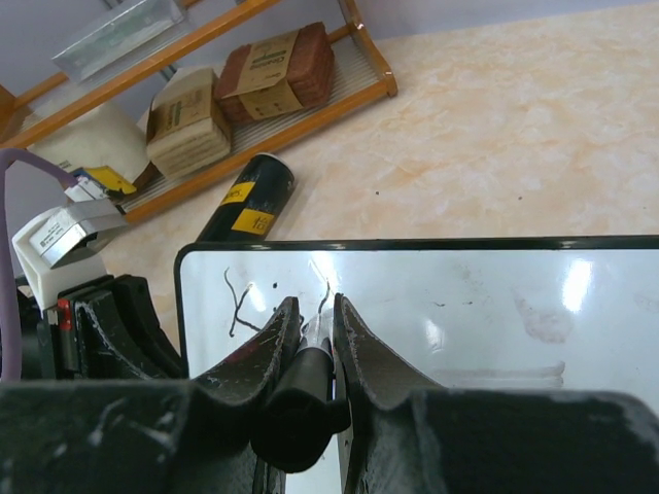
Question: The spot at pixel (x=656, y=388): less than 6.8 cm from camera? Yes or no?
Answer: no

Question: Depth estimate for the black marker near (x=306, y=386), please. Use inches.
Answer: about 2.8 in

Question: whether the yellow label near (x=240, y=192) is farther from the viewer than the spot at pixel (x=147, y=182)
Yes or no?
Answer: no

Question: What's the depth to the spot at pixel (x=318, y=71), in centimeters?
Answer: about 49.4 cm

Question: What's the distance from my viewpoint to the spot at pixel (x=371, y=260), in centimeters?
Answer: about 20.7 cm

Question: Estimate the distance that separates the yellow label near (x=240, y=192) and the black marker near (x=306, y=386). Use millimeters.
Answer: about 377 mm

